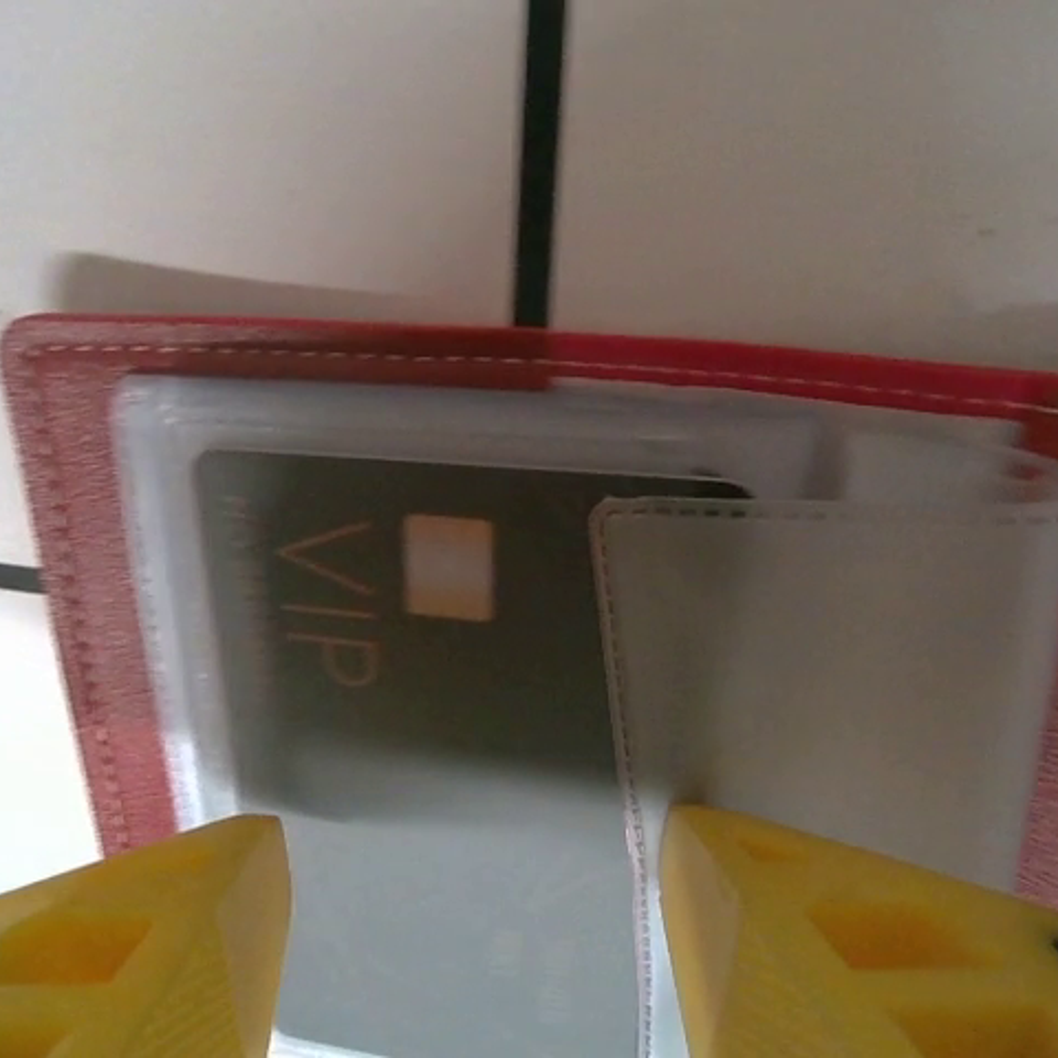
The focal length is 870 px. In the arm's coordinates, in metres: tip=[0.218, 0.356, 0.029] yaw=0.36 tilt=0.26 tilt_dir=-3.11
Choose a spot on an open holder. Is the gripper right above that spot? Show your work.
Open holder: pixel (62, 574)
Spot straight below the gripper: (485, 829)
Offset right in the picture: about -0.051 m
Offset up in the picture: about 0.026 m
Picture right, in the arm's axes = (cos(yaw), sin(yaw)) = (cos(0.36), sin(0.36)) = (0.936, 0.352)
Picture up, in the arm's axes = (-sin(yaw), cos(yaw)) = (-0.352, 0.936)
Move = offset right * picture right + offset up * picture up = -0.051 * (0.936, 0.352) + 0.026 * (-0.352, 0.936) = (-0.057, 0.006) m
Target = tip + move = (0.218, 0.356) + (-0.057, 0.006) = (0.161, 0.362) m
Distance to move = sqrt((-0.057)^2 + 0.006^2) = 0.057 m
Lined up (within 0.02 m)? 0.057 >= 0.02, so no
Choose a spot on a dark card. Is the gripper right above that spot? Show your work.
Dark card: pixel (393, 640)
Spot straight below the gripper: (485, 829)
Offset right in the picture: about -0.009 m
Offset up in the picture: about 0.024 m
Picture right, in the arm's axes = (cos(yaw), sin(yaw)) = (cos(0.36), sin(0.36)) = (0.936, 0.352)
Picture up, in the arm's axes = (-sin(yaw), cos(yaw)) = (-0.352, 0.936)
Move = offset right * picture right + offset up * picture up = -0.009 * (0.936, 0.352) + 0.024 * (-0.352, 0.936) = (-0.017, 0.019) m
Target = tip + move = (0.218, 0.356) + (-0.017, 0.019) = (0.201, 0.375) m
Distance to move = sqrt((-0.017)^2 + 0.019^2) = 0.025 m
Lined up (within 0.02 m)? 0.025 >= 0.02, so no
